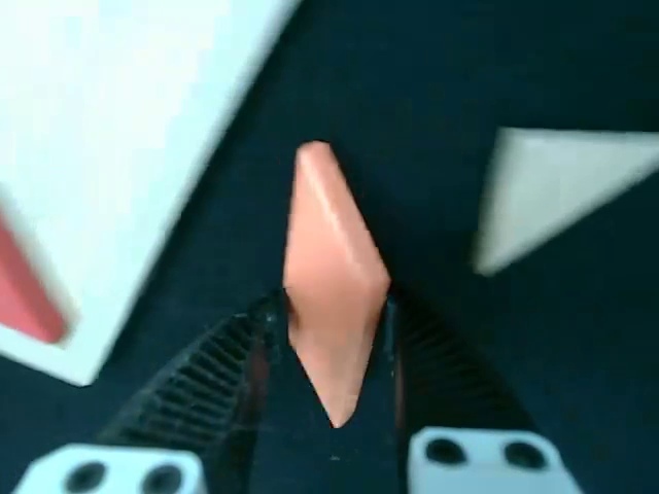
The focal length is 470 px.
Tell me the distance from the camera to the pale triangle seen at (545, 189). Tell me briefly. 10.2 centimetres, roughly.
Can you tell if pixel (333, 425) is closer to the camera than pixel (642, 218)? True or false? False.
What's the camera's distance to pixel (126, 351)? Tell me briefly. Somewhere near 13.3 centimetres.
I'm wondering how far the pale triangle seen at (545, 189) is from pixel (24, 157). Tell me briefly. They're about 11.7 centimetres apart.
